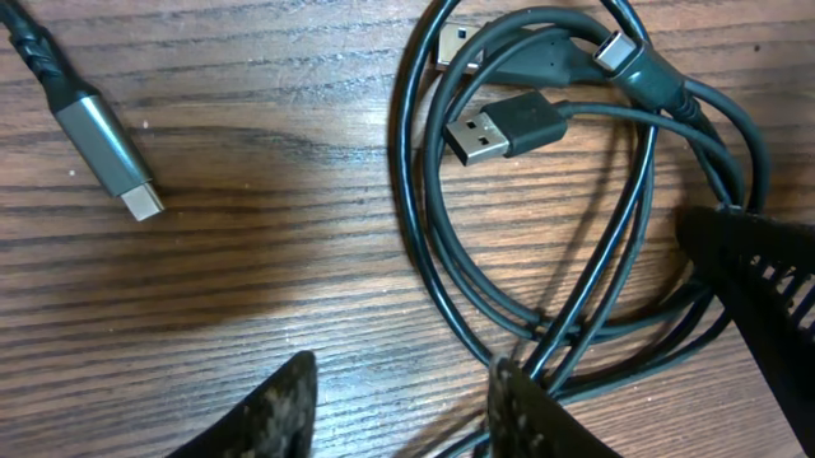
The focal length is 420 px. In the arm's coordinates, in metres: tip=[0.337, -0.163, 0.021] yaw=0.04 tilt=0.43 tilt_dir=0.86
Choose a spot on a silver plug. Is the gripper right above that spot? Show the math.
Silver plug: pixel (108, 146)
Where the gripper would land: (375, 329)
Error right in the picture ≈ -0.062 m
Error up in the picture ≈ 0.052 m
Picture right, in the arm's axes = (cos(yaw), sin(yaw)) = (cos(0.04), sin(0.04)) = (0.999, 0.040)
Picture up, in the arm's axes = (-sin(yaw), cos(yaw)) = (-0.040, 0.999)
Move = error right × picture right + error up × picture up = -0.062 × (0.999, 0.040) + 0.052 × (-0.040, 0.999) = (-0.064, 0.049) m
Goal = tip + move = (0.337, -0.163) + (-0.064, 0.049) = (0.273, -0.114) m
Distance to move = √((-0.064)² + 0.049²) = 0.081 m
Lined up (within 0.02 m)? 0.081 ≥ 0.02, so no
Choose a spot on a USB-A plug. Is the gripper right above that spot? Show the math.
USB-A plug: pixel (497, 127)
Where the gripper would land: (375, 329)
Error right in the picture ≈ 0.028 m
Error up in the picture ≈ 0.058 m
Picture right, in the arm's axes = (cos(yaw), sin(yaw)) = (cos(0.04), sin(0.04)) = (0.999, 0.040)
Picture up, in the arm's axes = (-sin(yaw), cos(yaw)) = (-0.040, 0.999)
Move = error right × picture right + error up × picture up = 0.028 × (0.999, 0.040) + 0.058 × (-0.040, 0.999) = (0.026, 0.059) m
Goal = tip + move = (0.337, -0.163) + (0.026, 0.059) = (0.363, -0.104) m
Distance to move = √(0.026² + 0.059²) = 0.064 m
Lined up (within 0.02 m)? 0.064 ≥ 0.02, so no
